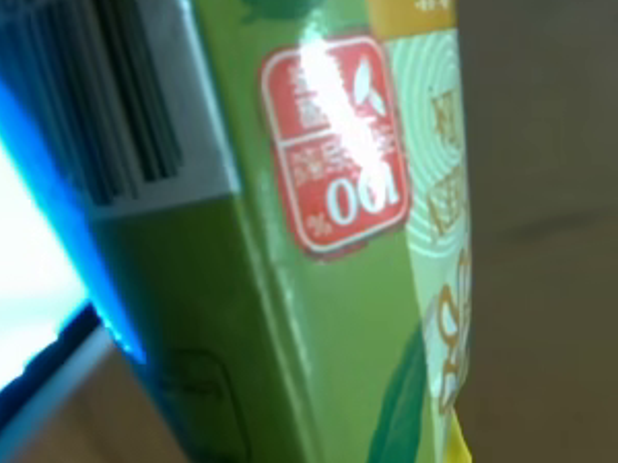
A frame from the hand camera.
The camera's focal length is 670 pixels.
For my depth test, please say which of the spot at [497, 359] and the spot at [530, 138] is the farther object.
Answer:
The spot at [497, 359]
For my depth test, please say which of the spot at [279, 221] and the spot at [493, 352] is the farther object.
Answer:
The spot at [493, 352]
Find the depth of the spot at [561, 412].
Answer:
261 mm
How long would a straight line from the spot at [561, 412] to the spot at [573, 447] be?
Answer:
21 mm
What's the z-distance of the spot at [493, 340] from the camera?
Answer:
249 mm
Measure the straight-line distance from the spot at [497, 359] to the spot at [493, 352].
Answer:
3 mm
